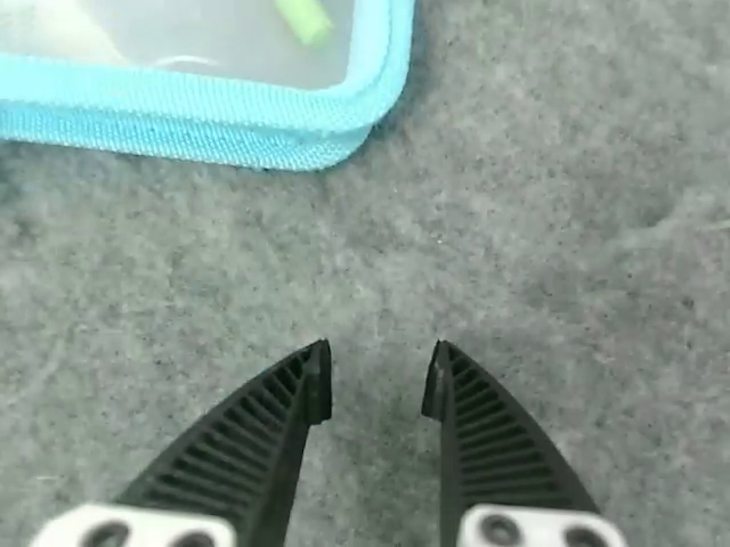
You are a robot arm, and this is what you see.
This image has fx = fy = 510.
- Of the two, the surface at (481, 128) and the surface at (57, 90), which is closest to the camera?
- The surface at (57, 90)
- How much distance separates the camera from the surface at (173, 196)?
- 139 millimeters
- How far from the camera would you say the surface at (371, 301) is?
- 138 millimeters
